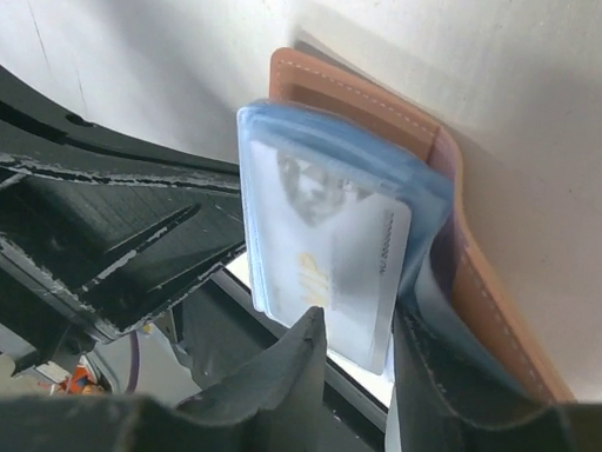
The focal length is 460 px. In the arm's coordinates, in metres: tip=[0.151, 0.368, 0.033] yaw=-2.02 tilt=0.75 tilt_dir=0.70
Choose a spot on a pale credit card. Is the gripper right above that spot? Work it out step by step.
Pale credit card: pixel (328, 250)
Where the gripper would land: (366, 308)
Offset right in the picture ≈ -0.013 m
Offset up in the picture ≈ 0.019 m
Picture right, in the arm's axes = (cos(yaw), sin(yaw)) = (cos(-2.02), sin(-2.02)) = (-0.434, -0.901)
Picture up, in the arm's axes = (-sin(yaw), cos(yaw)) = (0.901, -0.434)
Move = offset right · picture right + offset up · picture up = -0.013 · (-0.434, -0.901) + 0.019 · (0.901, -0.434) = (0.023, 0.003) m
Goal = tip + move = (0.151, 0.368) + (0.023, 0.003) = (0.174, 0.371) m
Length of the move = √(0.023² + 0.003²) = 0.023 m
Lined up (within 0.02 m)? 0.023 ≥ 0.02, so no
